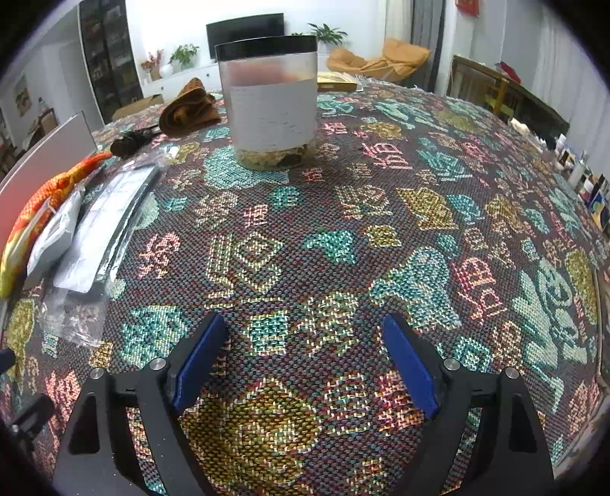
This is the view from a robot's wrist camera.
Q: Please tell me the depth of the spot at (113,311) as seen from the camera.
A. 5in
B. 2in
A: A.
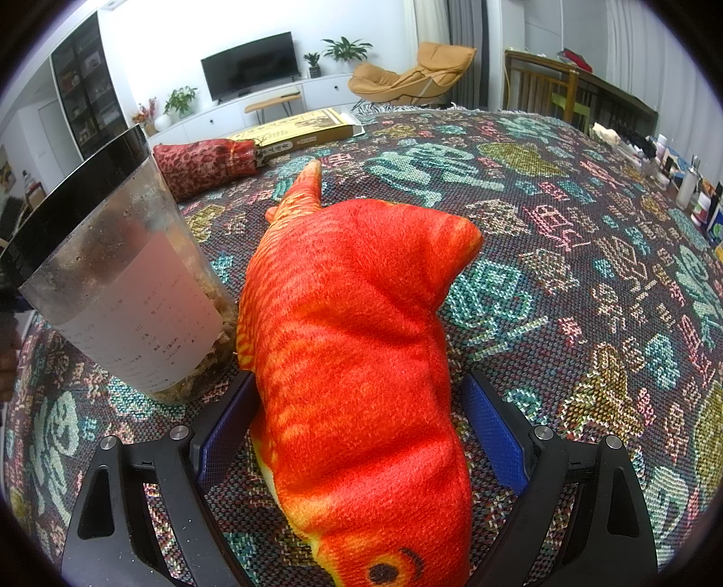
Q: Please tell me the depth of the spot at (325,189) as seen from the camera.
A. 5in
B. 15in
C. 9in
A: C.
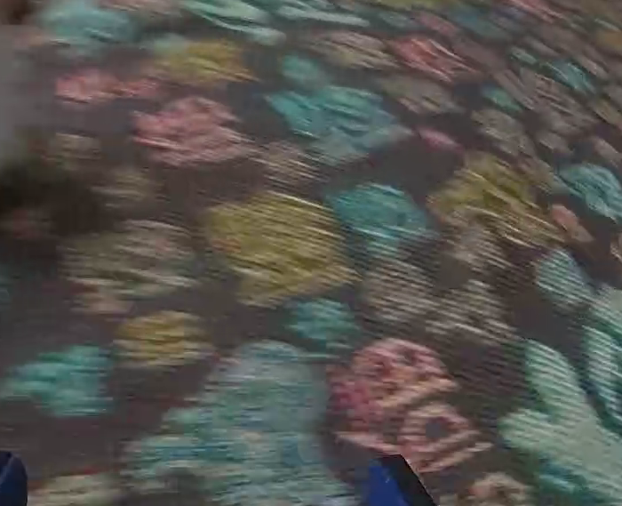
Q: Please tell me the depth of the spot at (480,145) as seen from the camera.
A. 11in
B. 16in
A: A.
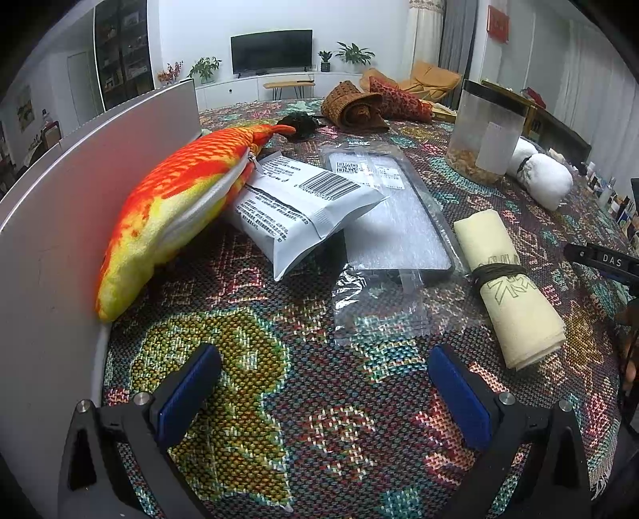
Q: Please tell me the depth of the spot at (165,368) as seen from the camera.
A. 7in
B. 4in
A: B.
